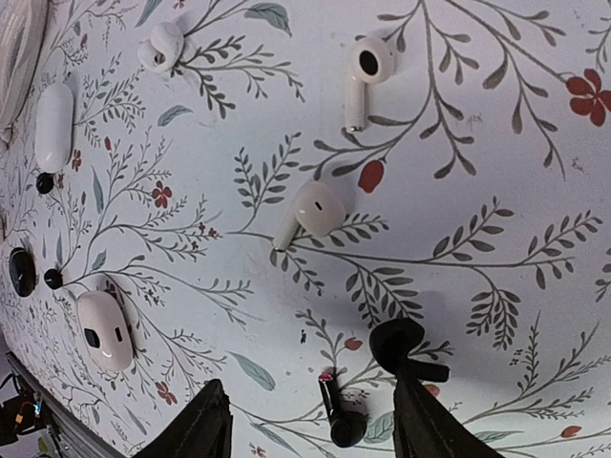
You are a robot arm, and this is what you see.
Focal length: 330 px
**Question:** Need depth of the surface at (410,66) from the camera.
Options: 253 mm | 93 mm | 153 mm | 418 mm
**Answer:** 93 mm

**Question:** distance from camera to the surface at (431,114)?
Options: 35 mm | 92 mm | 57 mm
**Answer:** 92 mm

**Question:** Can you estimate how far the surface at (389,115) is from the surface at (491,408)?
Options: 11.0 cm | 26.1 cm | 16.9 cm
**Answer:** 11.0 cm

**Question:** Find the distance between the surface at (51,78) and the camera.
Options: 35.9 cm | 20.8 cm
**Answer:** 20.8 cm

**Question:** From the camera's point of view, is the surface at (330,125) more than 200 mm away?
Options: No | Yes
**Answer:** No

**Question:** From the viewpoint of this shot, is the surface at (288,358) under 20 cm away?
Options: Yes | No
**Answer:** Yes

